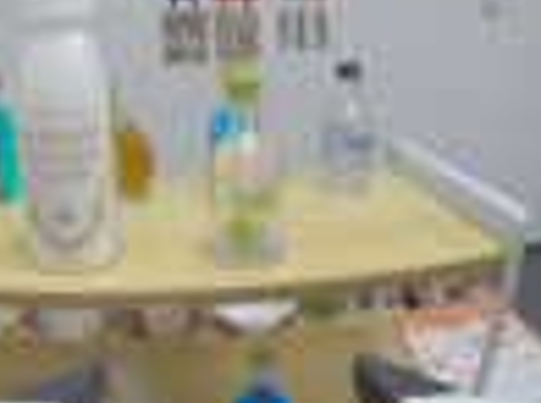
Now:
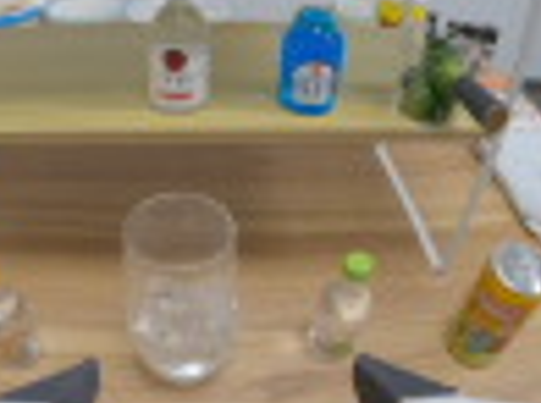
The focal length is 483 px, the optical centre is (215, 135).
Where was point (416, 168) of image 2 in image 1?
out of view
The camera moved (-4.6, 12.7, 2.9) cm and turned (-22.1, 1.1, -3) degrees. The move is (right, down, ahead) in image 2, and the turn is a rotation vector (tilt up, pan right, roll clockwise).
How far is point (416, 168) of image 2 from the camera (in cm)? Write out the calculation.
Same point in image 1: out of view, so can't triangulate
Estimated depth: about 53.5 cm
